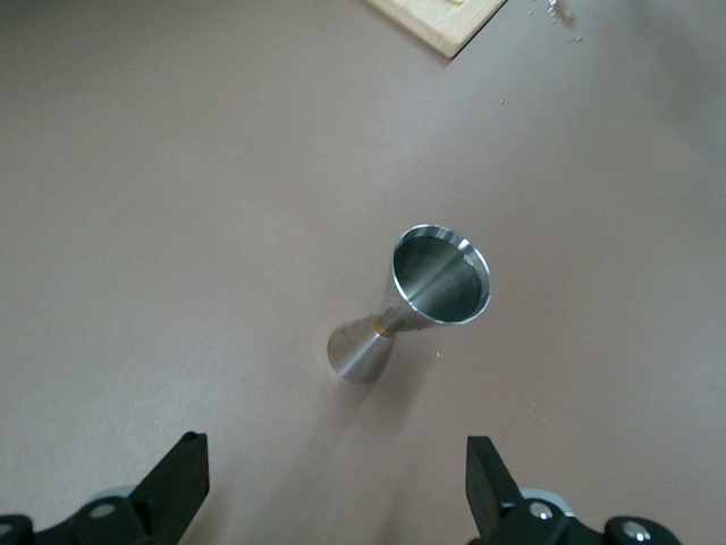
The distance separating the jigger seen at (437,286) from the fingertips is 9 cm.
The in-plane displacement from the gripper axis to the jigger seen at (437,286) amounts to 4 cm to the right and 5 cm up.
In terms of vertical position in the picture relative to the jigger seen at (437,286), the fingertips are further down.
